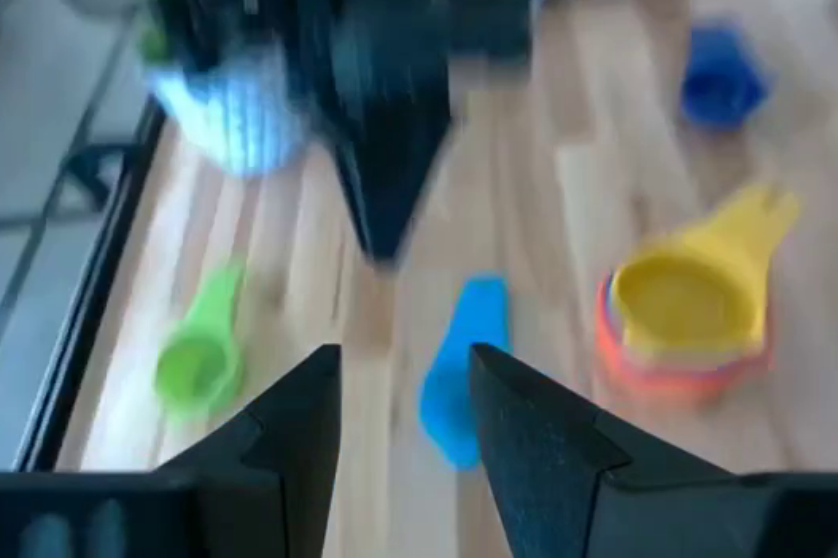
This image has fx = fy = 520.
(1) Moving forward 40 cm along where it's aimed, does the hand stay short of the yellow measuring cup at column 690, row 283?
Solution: no
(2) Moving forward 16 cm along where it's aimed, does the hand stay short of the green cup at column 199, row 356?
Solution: yes
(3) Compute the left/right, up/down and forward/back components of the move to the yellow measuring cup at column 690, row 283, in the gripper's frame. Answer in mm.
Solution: right: 167 mm, down: 42 mm, forward: 165 mm
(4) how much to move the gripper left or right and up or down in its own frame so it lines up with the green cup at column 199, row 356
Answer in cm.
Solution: left: 14.3 cm, down: 14.3 cm
